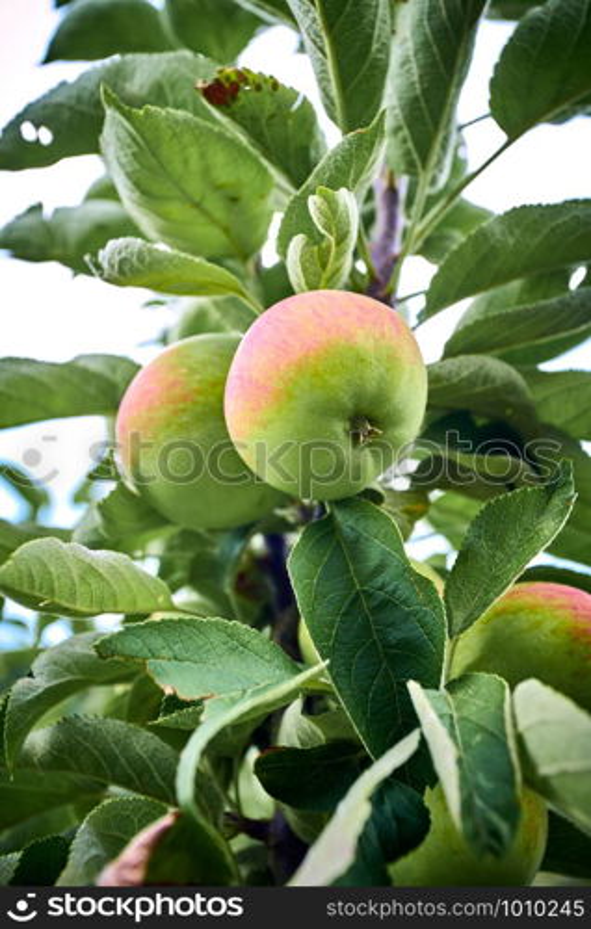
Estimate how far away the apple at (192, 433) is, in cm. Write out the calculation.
Endpoints: (181, 340), (230, 529)
True span ≈ 7.0 cm
Apparent span = √((230 - 181)² + (529 - 340)²) = 195 px
Focal length ≈ 1520 px
Depth = focal length × true span / apparent span = 1520 × 7.0 / 195 = 54.6 cm
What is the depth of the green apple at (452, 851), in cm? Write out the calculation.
Endpoints: (391, 866), (541, 865)
True span ≈ 4.3 cm
Apparent span = √((541 - 391)² + (866 - 865)²) = 150 px
Depth = focal length × true span / apparent span = 1520 × 4.3 / 150 = 43.6 cm
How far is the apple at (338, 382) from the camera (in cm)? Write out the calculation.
Endpoints: (325, 289), (325, 500)
True span ≈ 6.6 cm
Apparent span = 500 - 289 = 211 px
Depth = focal length × true span / apparent span = 1520 × 6.6 / 211 = 47.5 cm
